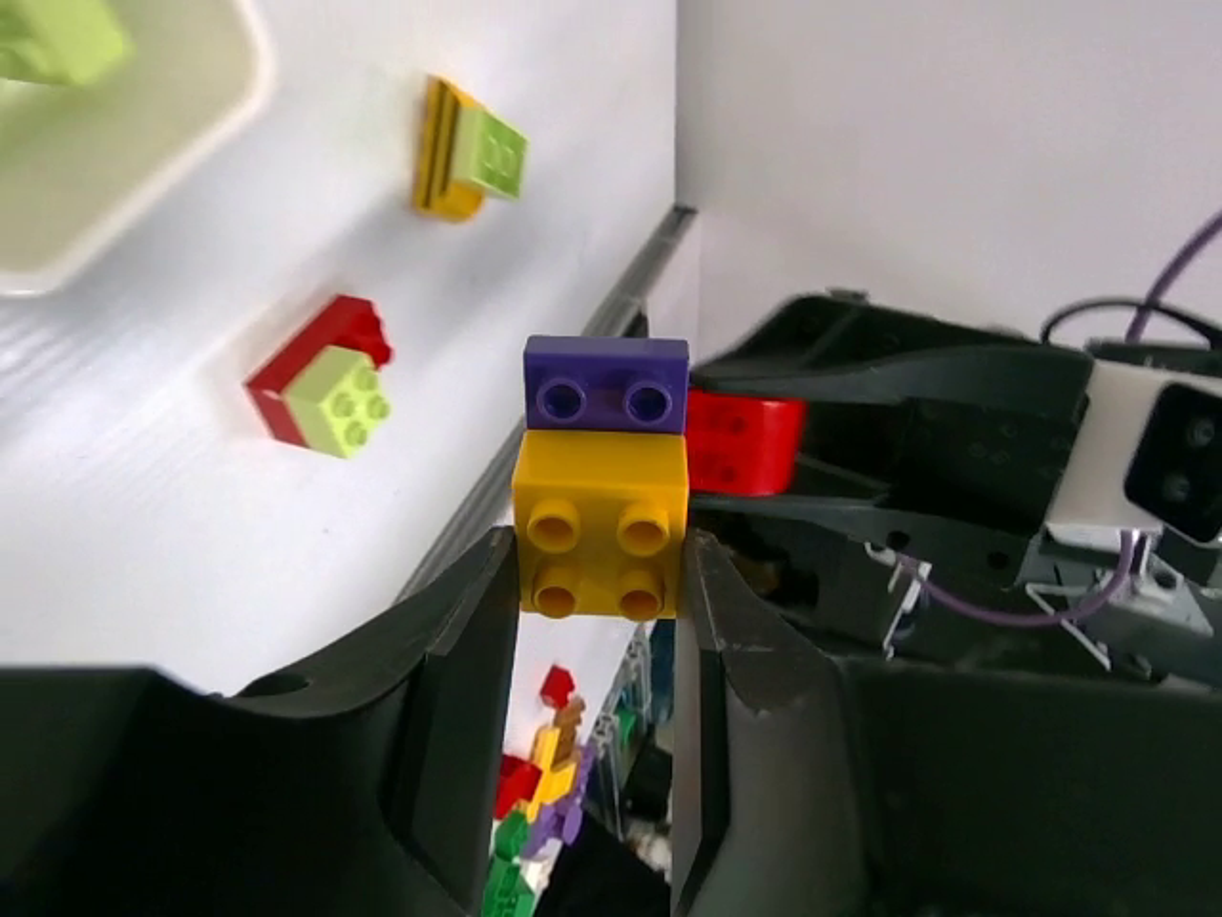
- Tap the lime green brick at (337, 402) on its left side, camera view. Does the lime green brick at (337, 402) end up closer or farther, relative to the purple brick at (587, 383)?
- Closer
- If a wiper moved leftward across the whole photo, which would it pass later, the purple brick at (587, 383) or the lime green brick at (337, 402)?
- The lime green brick
